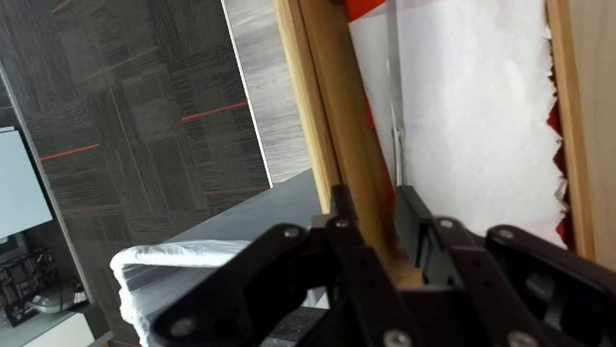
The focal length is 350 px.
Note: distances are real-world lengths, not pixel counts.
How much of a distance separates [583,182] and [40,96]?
2.42m

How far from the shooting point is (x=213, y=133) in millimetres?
1443

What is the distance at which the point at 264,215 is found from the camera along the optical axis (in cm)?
70.5

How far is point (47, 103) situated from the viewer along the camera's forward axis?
1.93 metres

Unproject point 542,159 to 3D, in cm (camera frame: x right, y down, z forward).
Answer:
(16.7, -1.0, 25.4)

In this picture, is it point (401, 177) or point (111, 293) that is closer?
point (401, 177)

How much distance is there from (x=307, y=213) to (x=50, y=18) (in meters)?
1.84

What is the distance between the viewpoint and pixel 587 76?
225mm

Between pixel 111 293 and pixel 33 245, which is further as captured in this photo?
pixel 33 245

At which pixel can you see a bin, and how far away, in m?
(183, 255), 0.531 m

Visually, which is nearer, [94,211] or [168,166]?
[168,166]

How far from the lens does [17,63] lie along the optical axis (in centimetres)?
195.1

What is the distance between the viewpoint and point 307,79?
10.71 inches

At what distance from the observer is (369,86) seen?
0.30 metres

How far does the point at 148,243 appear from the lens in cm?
186.3

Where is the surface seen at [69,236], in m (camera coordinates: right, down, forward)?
(-1.511, 0.389, 2.216)

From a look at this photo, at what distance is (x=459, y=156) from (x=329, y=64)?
127mm

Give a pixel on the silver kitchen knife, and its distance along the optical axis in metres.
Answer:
(395, 95), 0.289 metres

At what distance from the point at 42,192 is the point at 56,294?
2.160 feet
